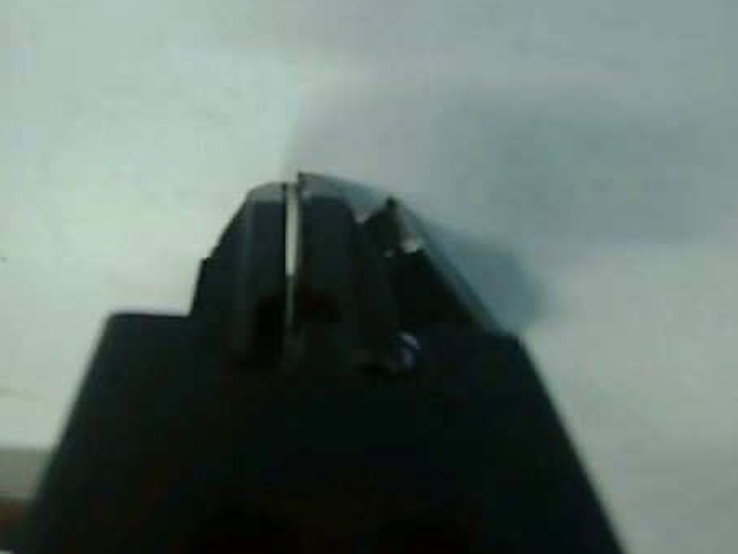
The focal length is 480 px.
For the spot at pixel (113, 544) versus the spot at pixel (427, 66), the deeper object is the spot at pixel (427, 66).
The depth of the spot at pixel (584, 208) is 129 mm.
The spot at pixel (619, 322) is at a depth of 145 mm.
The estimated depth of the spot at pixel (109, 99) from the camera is 106 mm.
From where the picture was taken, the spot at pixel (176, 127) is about 110 mm away.
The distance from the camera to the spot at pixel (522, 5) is 106 mm.
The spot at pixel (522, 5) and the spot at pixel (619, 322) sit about 86 mm from each other.
